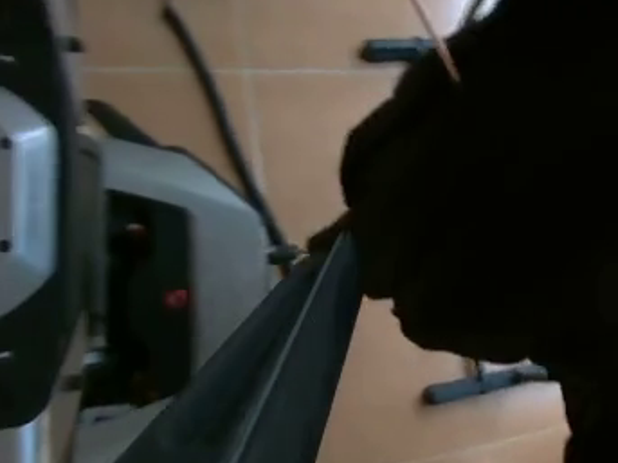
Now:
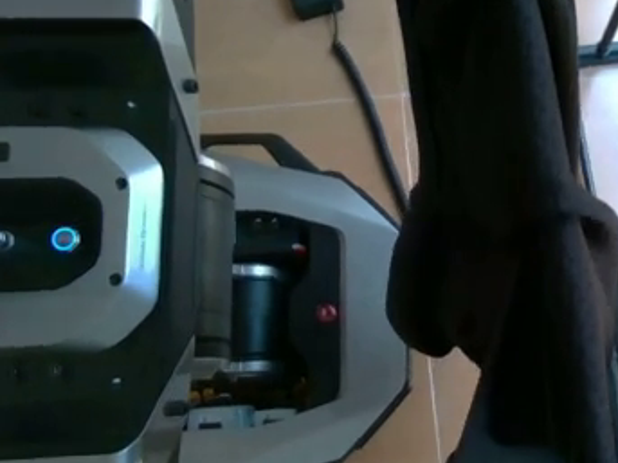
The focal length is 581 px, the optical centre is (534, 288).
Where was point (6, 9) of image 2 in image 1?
out of view
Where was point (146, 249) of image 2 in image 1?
[38, 215]
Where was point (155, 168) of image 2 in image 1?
[44, 129]
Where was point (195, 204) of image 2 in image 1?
[79, 171]
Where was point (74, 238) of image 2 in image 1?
out of view
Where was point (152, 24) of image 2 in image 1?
out of view
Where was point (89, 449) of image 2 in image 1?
out of view
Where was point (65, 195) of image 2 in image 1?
out of view
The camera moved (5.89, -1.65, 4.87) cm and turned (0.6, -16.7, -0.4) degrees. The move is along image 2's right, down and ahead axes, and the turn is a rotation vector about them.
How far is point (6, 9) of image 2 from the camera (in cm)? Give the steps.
Same point in image 1: out of view, so can't triangulate
Depth by eye: about 35.0 cm
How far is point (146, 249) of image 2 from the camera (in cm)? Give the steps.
Same point in image 1: (38, 215)
Lens distortion: too large to triangulate
Depth by eye: about 36.4 cm
